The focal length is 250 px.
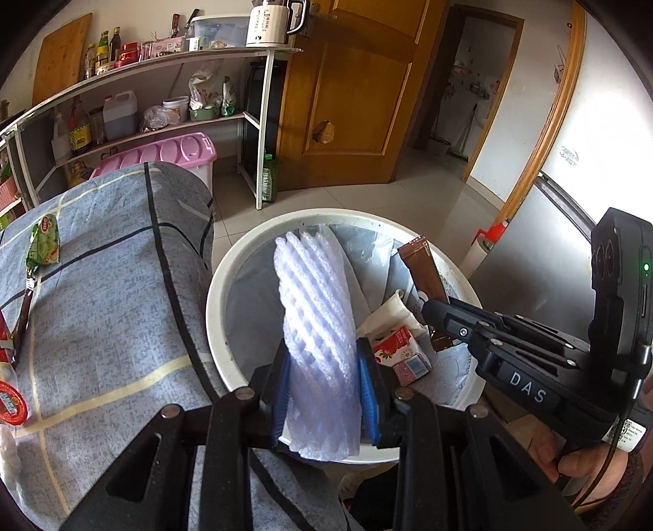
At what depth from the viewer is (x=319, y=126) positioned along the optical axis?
41.01 inches

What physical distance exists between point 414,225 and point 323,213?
1.156 m

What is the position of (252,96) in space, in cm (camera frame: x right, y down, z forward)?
(-33.0, -86.4, 90.9)

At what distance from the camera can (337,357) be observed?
10.4 cm

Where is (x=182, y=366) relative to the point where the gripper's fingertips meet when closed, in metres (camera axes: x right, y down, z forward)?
(-0.088, 0.019, 0.003)

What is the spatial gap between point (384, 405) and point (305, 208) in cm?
117.7

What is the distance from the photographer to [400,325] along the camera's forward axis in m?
0.273

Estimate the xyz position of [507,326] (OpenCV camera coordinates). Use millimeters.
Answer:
(130, 32, 140)

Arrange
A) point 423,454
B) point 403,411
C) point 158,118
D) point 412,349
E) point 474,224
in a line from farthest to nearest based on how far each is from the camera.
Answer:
1. point 474,224
2. point 158,118
3. point 412,349
4. point 403,411
5. point 423,454

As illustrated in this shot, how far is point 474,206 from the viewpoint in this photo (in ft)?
5.664

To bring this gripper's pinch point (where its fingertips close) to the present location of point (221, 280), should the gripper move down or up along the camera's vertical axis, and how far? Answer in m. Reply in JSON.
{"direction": "up", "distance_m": 0.035}

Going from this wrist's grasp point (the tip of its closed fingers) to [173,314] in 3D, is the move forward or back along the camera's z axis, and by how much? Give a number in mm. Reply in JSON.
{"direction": "forward", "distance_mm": 24}

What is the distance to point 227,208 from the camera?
3.539 ft

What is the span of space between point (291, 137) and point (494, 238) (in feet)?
3.328

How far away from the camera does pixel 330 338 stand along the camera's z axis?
0.108 meters

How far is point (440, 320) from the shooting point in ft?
0.496

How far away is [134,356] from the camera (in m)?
0.129

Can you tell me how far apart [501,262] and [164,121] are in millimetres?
1347

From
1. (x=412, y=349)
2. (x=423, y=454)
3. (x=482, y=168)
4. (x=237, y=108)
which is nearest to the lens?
(x=423, y=454)

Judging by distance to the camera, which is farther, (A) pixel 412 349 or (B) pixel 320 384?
(A) pixel 412 349

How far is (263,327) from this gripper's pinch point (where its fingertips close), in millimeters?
133

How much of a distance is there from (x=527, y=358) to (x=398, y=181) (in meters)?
1.767

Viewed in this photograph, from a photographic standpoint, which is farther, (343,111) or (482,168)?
(482,168)

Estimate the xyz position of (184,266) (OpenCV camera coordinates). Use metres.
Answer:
(-0.122, -0.012, 0.197)

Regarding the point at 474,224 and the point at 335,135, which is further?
the point at 474,224

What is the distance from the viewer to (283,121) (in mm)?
953

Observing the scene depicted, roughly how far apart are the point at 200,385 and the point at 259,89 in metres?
1.221
